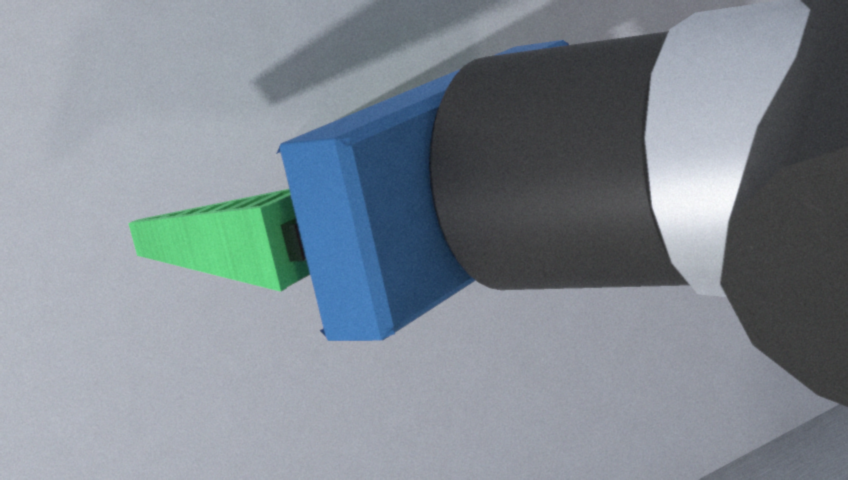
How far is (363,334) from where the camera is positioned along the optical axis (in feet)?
1.291

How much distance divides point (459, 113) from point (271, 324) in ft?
0.699

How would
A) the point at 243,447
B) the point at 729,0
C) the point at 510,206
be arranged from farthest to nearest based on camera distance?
1. the point at 243,447
2. the point at 729,0
3. the point at 510,206

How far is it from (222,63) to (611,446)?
1.035 feet

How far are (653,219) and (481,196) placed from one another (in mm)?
51

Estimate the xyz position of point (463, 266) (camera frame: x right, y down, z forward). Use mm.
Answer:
(11, 8, 413)

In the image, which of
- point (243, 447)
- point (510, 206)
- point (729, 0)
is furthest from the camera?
point (243, 447)

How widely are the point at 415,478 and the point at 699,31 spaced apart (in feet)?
1.183

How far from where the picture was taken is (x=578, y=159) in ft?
1.233

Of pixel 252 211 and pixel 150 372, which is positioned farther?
pixel 150 372

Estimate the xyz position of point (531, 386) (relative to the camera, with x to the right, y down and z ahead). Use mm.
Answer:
(51, 69, 670)

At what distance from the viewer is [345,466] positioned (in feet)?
2.151

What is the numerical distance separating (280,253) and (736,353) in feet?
1.220

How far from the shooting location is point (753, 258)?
33.0 cm

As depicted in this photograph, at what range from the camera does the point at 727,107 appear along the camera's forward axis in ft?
1.146

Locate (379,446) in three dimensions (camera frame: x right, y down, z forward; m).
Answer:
(-0.020, 0.095, 0.656)

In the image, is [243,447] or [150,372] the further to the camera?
[243,447]

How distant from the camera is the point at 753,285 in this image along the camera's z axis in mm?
337

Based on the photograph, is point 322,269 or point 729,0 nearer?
point 322,269

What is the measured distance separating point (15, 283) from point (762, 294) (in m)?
0.302

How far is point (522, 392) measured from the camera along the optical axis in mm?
670

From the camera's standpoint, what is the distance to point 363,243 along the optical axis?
1.261ft

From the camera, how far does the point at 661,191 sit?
36.0 centimetres
